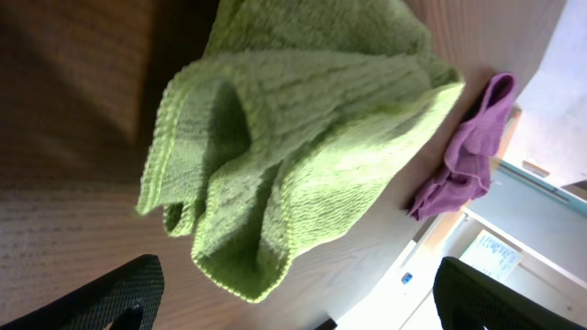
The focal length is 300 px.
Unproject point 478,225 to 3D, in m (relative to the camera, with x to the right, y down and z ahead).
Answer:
(2.023, 0.660, 3.281)

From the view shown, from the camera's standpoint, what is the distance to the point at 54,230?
94 millimetres

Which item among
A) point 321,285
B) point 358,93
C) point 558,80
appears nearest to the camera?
point 358,93

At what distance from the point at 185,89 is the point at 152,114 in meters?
0.03

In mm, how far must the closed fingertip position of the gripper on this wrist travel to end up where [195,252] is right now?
38

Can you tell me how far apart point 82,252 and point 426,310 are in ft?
12.62

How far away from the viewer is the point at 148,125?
9.6 cm

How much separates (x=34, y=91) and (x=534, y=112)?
1.33 metres

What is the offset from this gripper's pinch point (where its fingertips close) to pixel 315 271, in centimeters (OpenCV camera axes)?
(2.4, 8.9, 24.8)

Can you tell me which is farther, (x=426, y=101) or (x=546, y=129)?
(x=546, y=129)

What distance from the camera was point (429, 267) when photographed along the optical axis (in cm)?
337.3

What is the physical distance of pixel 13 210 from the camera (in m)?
0.08

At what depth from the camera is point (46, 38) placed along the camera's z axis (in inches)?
2.62

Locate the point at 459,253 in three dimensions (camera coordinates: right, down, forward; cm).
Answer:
(183.1, 98.7, 332.3)

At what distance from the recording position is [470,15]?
0.772 ft

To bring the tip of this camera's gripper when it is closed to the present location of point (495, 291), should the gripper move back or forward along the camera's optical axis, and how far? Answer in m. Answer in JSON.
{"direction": "back", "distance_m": 0.026}

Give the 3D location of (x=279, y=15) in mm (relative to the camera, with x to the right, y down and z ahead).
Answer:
(-5, -42, 83)

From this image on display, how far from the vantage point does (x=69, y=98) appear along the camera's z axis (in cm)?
7.6

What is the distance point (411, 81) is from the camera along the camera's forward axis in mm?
109

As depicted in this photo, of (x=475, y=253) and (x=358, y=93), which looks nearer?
(x=358, y=93)

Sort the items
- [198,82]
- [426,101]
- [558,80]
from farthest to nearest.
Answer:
[558,80], [426,101], [198,82]

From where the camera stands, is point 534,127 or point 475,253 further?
point 475,253

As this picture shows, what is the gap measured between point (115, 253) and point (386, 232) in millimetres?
475

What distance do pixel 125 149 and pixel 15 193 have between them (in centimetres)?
2.9

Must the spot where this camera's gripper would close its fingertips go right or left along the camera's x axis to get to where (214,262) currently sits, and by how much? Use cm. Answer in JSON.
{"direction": "left", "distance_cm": 3.1}

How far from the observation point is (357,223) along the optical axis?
1.133ft

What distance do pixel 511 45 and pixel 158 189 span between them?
479 millimetres
